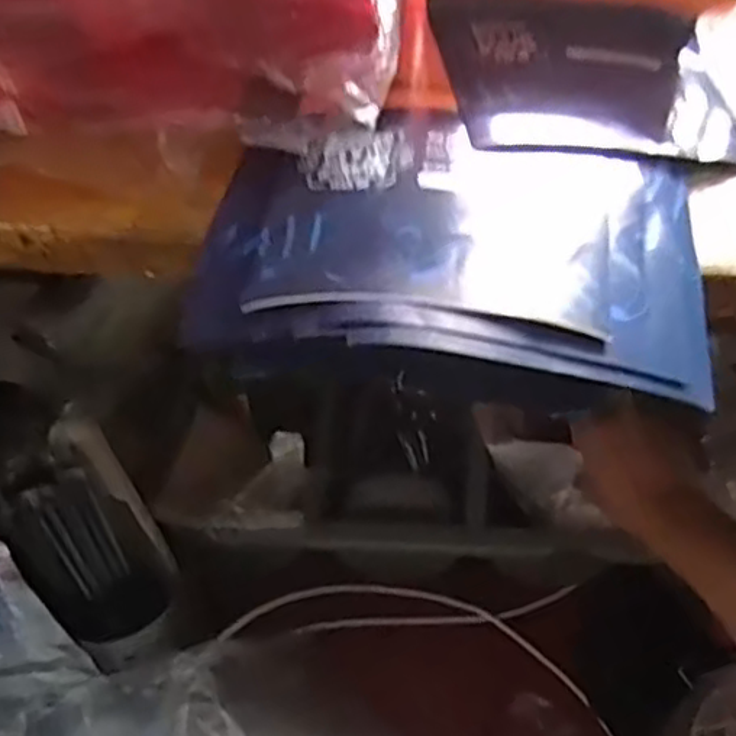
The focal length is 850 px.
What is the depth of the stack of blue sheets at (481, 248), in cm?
24.0
